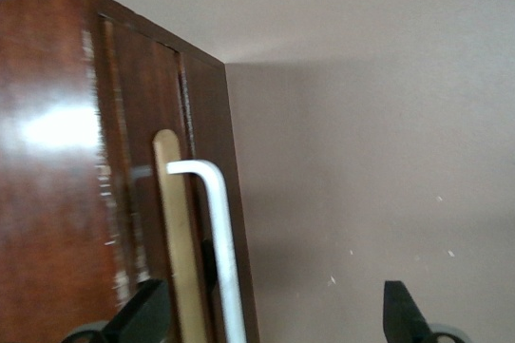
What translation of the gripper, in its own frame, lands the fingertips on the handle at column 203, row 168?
Left by 47 mm, up by 52 mm and forward by 64 mm.
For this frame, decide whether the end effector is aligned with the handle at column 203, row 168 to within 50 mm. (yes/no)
No.
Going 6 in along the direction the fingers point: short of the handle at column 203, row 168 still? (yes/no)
No.
